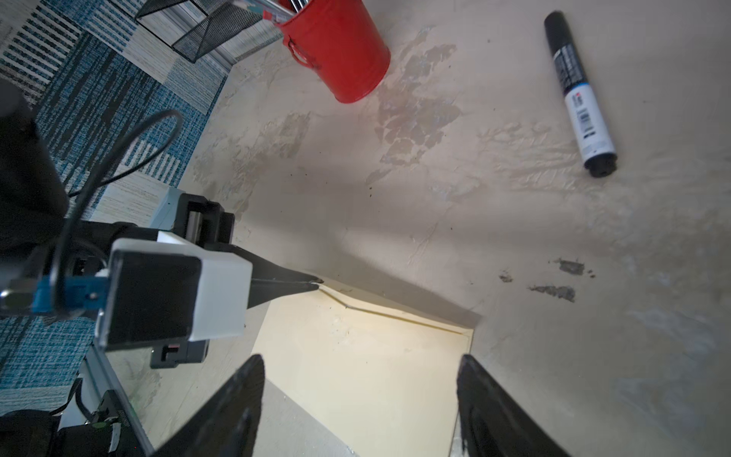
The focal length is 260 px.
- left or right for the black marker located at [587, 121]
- The black marker located at [587, 121]? right.
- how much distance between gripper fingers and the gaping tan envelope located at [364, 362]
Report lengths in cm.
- Close to 14 centimeters.
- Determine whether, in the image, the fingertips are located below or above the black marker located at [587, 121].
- The fingertips appear below the black marker located at [587, 121] in the image.
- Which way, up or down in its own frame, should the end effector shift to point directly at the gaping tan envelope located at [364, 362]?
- You'd move down.
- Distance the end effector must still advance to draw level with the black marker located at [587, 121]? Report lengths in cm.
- Around 13 centimeters forward.
